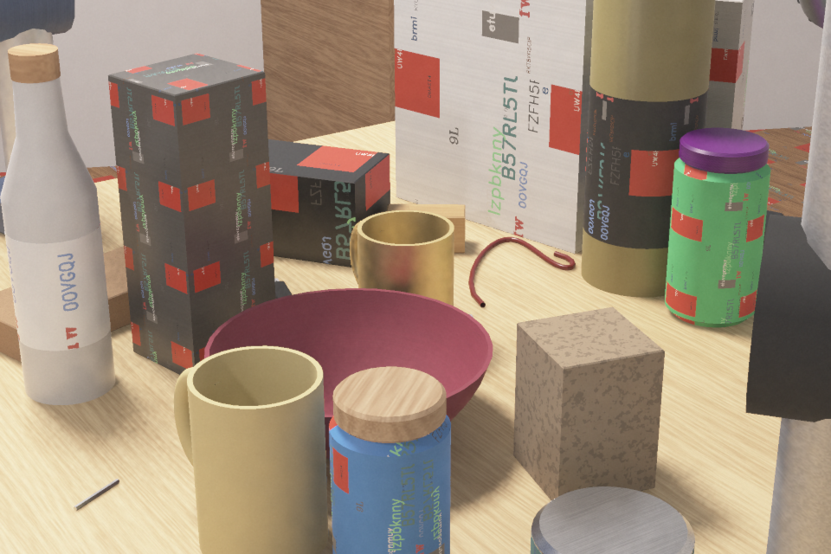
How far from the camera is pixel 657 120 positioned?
1041 millimetres

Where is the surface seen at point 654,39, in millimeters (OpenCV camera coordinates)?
(170, -168, 1018)

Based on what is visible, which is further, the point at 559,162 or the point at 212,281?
the point at 559,162

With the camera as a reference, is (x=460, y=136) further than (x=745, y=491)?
Yes

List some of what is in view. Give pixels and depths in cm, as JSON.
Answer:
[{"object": "box", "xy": [192, 201], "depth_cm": 92.5}]

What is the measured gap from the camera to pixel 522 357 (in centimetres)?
84.6

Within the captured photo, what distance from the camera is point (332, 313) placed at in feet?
3.196

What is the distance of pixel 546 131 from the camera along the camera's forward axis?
1156mm

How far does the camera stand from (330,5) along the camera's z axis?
3.239m

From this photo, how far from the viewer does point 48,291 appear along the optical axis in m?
0.912

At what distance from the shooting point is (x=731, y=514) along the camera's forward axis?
82.3 centimetres

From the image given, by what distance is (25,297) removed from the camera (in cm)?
91.8

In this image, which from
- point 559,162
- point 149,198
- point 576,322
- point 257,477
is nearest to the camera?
point 257,477

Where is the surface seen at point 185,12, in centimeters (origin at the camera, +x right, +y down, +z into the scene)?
(-55.9, -64.3, 349.3)

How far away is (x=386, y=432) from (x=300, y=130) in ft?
9.281

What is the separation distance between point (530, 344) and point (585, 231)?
300 millimetres

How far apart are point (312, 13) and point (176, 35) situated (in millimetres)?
402

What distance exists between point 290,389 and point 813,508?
0.306 metres
